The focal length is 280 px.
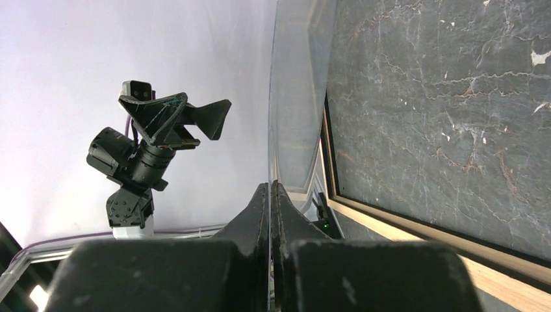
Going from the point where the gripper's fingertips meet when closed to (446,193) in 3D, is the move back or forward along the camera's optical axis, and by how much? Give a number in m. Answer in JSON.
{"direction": "forward", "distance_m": 0.058}

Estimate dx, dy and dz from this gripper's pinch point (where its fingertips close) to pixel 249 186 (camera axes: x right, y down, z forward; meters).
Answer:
(-0.075, 0.074, 0.721)

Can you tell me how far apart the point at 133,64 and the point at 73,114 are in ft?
0.691

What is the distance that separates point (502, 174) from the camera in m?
0.157

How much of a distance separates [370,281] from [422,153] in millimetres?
230

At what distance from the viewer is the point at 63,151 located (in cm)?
74.6

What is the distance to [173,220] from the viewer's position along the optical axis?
908mm

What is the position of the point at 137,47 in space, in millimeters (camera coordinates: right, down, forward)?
(-311, -248, 634)

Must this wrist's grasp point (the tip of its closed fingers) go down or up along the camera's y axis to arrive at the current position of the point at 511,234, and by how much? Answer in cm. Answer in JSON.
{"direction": "down", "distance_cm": 2.6}

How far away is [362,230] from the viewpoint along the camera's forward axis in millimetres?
396

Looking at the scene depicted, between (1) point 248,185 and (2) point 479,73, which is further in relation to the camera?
(1) point 248,185

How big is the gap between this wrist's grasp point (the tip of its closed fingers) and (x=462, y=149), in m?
0.134

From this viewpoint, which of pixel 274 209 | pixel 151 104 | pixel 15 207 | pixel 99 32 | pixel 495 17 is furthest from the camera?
pixel 15 207

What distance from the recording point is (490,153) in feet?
0.537

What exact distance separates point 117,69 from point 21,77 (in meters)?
0.216

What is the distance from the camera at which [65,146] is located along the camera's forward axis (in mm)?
739

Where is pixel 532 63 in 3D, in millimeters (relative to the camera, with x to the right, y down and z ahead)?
(124, -45, 134)

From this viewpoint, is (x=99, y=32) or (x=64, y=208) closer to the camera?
(x=99, y=32)

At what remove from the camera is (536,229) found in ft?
0.464

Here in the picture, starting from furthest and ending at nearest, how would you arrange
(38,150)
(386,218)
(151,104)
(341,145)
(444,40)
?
(38,150) → (341,145) → (151,104) → (386,218) → (444,40)

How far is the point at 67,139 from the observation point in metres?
0.730

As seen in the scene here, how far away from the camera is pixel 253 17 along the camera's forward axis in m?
0.625

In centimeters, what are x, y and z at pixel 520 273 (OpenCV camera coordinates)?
(13.0, 6.2, 14.7)

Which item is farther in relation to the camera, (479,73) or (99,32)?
(99,32)

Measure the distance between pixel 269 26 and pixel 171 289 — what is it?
26.90 inches

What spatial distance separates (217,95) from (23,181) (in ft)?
1.992
